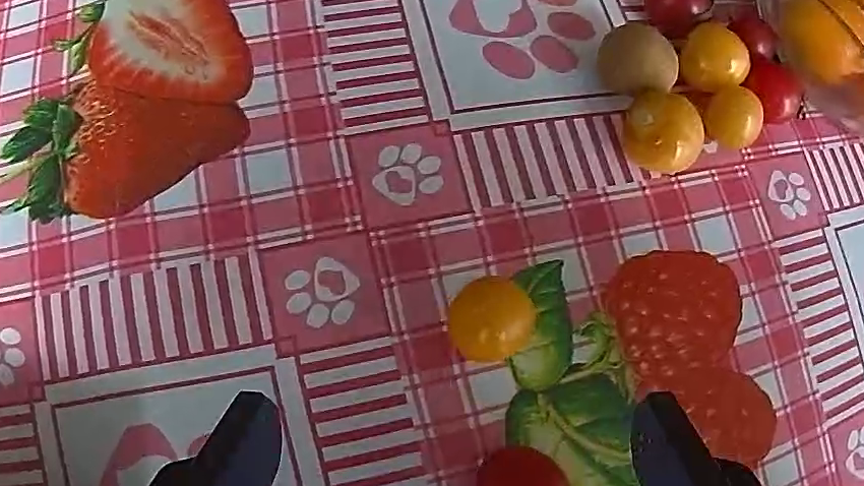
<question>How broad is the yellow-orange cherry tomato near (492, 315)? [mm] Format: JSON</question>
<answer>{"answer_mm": 23}</answer>
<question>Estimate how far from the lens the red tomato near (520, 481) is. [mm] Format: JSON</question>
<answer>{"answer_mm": 139}</answer>
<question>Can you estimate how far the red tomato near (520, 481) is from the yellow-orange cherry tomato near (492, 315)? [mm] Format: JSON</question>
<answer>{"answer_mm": 42}</answer>
